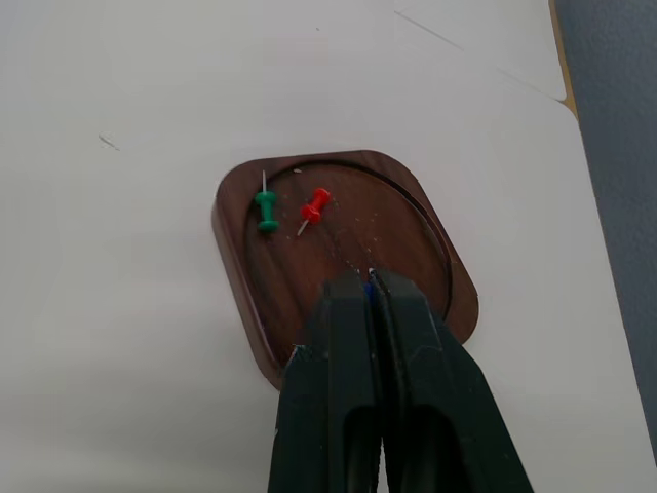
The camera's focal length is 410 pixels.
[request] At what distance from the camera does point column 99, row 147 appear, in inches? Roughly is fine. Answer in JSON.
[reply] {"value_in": 6}
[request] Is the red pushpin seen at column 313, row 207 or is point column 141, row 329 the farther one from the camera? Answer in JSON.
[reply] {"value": "red pushpin seen at column 313, row 207"}
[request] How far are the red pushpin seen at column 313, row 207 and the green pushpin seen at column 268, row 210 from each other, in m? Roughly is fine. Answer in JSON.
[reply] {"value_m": 0.02}
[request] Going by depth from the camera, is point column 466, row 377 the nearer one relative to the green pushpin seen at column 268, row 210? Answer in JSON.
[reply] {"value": true}
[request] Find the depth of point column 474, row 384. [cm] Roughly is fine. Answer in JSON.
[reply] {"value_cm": 6}
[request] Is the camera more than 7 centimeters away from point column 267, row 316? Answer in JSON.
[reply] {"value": true}
